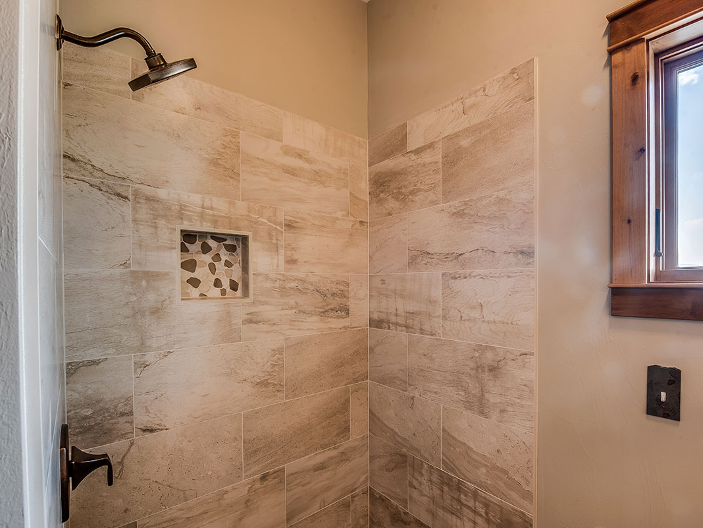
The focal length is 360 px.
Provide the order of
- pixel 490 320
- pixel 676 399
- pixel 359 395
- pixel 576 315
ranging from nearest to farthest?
pixel 676 399 → pixel 576 315 → pixel 490 320 → pixel 359 395

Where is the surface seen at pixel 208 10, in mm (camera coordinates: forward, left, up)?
(1288, 518, 912)

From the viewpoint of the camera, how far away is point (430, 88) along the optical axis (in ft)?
4.95

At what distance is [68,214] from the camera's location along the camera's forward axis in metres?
1.01

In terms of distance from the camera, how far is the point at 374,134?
1769 millimetres

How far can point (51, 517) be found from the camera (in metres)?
0.40

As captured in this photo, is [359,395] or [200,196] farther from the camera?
[359,395]

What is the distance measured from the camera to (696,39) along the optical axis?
3.04 ft

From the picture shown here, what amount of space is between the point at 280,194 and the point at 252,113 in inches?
12.9

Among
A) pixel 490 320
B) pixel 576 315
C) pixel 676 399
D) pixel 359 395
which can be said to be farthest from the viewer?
pixel 359 395

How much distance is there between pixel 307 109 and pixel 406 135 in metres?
0.45

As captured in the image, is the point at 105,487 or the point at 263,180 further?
the point at 263,180

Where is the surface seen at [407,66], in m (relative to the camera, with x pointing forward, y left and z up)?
(1.61, -0.25, 0.87)

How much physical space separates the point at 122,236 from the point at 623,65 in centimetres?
151

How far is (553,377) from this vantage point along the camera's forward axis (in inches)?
44.4

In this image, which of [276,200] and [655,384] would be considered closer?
[655,384]

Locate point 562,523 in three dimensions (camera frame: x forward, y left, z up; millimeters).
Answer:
(1105, -633, -780)

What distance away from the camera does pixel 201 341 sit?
1250 mm

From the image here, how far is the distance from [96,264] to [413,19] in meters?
1.56

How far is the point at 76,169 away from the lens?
1022mm

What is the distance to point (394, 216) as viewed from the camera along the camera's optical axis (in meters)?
1.65

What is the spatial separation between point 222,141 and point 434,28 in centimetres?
98

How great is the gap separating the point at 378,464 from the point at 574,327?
3.63ft
